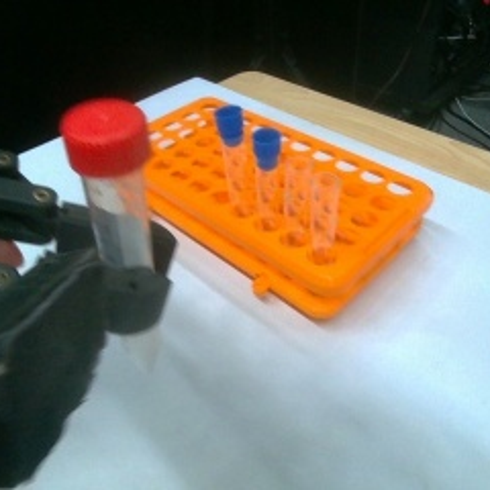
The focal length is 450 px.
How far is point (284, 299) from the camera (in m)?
0.305
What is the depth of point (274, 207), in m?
0.277
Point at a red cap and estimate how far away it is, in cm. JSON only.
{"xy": [103, 125], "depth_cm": 10.6}
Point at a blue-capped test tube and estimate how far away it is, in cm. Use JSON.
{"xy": [229, 115], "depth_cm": 24.8}
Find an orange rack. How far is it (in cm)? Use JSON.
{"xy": [384, 201], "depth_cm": 30.6}
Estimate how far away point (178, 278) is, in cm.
32.5
